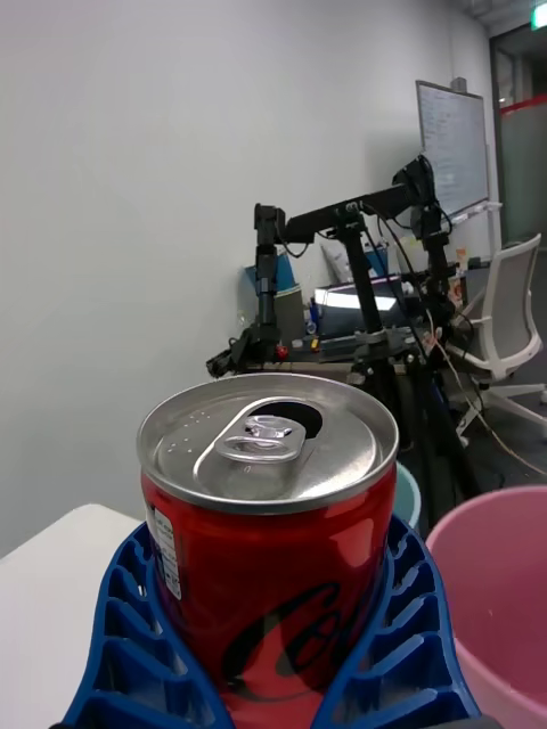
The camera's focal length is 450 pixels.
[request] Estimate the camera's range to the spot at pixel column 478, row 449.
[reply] 217.7 centimeters
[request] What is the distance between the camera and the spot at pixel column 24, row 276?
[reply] 127.2 centimeters
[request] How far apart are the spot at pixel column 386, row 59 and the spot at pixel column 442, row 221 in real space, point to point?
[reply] 295.9 centimeters
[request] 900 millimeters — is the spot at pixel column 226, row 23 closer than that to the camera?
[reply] nope
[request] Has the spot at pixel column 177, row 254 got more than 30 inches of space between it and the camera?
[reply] yep
